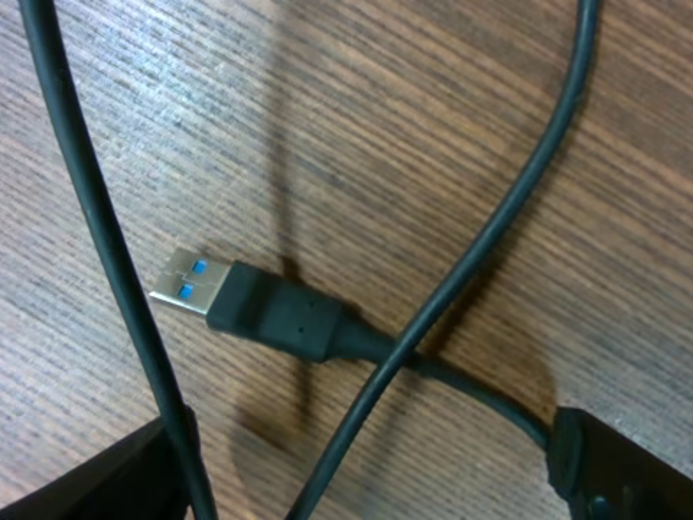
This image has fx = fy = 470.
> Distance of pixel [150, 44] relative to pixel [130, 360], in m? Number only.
0.071
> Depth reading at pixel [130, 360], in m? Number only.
0.112
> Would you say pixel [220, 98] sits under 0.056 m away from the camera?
No
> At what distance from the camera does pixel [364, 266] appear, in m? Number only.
0.102
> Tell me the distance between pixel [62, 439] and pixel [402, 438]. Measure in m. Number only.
0.081
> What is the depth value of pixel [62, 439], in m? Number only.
0.117
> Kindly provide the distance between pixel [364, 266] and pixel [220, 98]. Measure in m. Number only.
0.048
